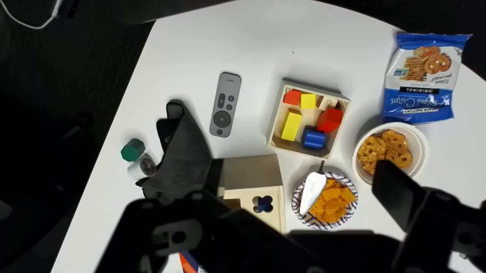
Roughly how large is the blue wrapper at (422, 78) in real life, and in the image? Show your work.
True size ~ 17.7 cm
Endpoints: (413, 124), (432, 34)
Size in the image = sqrt((432 - 413)**2 + (124 - 34)**2) = 92 px
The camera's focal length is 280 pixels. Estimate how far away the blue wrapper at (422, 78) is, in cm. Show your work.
Depth = focal length * true size / size in the image = 280 * 17.7 / 92 = 53.9 cm
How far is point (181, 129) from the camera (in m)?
0.593
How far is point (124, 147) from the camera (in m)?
0.613
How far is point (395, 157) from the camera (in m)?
0.620
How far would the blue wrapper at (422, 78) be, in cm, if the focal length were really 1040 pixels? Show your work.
Depth = focal length * true size / size in the image = 1040 * 17.7 / 92 = 200.1 cm
